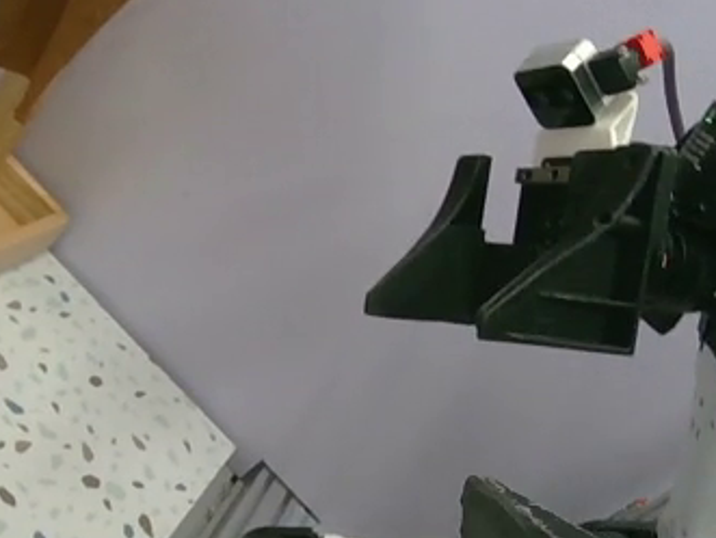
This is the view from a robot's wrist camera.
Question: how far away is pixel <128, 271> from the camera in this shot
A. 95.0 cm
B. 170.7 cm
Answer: A. 95.0 cm

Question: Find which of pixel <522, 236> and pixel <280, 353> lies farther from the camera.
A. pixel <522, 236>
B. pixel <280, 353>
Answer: B. pixel <280, 353>

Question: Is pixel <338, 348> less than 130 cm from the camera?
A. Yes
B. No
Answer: A. Yes

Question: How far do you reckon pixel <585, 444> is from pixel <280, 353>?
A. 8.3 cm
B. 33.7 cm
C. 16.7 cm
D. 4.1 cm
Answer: B. 33.7 cm

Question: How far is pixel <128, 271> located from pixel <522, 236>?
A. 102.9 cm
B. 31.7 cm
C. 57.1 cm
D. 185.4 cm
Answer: C. 57.1 cm

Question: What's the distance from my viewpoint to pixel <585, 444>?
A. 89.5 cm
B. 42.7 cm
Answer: A. 89.5 cm

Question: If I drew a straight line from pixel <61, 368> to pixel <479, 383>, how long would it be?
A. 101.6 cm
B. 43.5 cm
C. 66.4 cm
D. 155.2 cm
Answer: B. 43.5 cm

